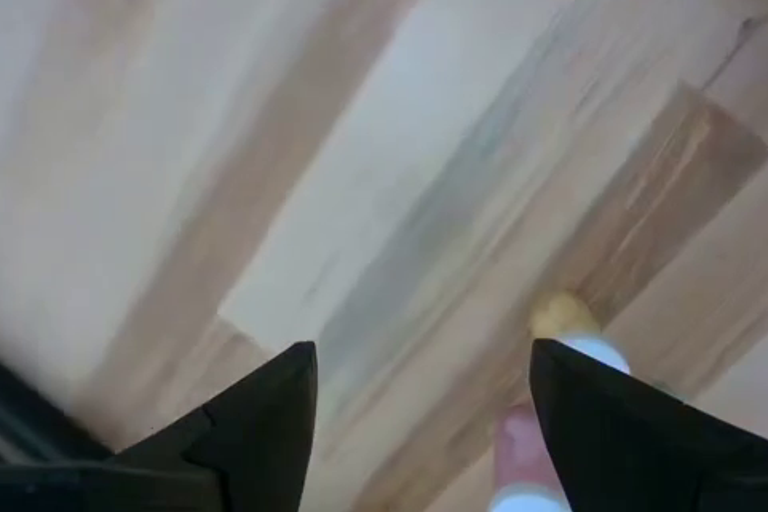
If I add a logo on one half, which half keeps it off the yellowish bottle at pixel (561,316), right or left?
Answer:
Left
In a left-right mirrored copy of this photo, which side shows the yellowish bottle at pixel (561,316), left or right?
Answer:
Left
Does the pink bottle at pixel (522,480) fall inside the left half of the frame?
Answer:
No
